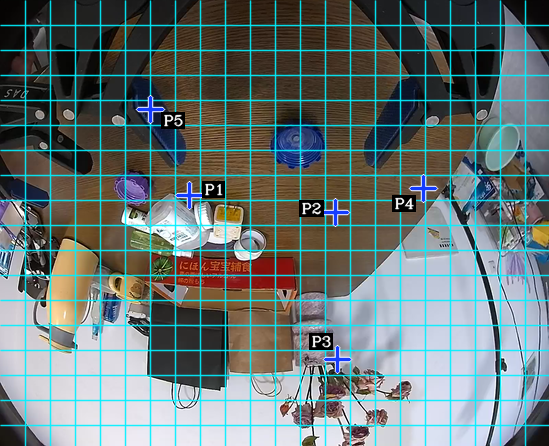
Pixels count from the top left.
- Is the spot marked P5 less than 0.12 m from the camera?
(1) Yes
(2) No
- (1)
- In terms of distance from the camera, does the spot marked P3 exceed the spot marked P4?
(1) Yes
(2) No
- (1)
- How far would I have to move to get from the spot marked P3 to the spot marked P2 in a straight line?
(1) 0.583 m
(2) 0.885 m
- (1)
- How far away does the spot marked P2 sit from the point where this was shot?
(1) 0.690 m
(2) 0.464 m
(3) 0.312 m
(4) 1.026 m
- (3)
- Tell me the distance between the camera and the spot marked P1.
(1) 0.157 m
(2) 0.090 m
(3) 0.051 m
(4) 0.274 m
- (4)
